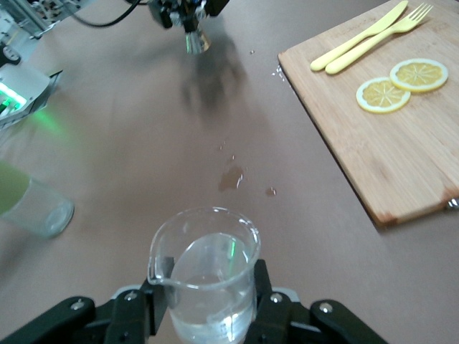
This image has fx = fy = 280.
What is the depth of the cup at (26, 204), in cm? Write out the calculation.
True size ≈ 7.2 cm
Edges: (15, 225), (39, 182)
Size in the image = √((39 - 15)² + (225 - 182)²) = 49 px
Depth = focal length · true size / size in the image = 280 · 7.2 / 49 = 41.1 cm
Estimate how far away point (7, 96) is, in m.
0.770
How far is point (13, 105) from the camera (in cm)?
79.4
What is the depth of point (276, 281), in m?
0.278
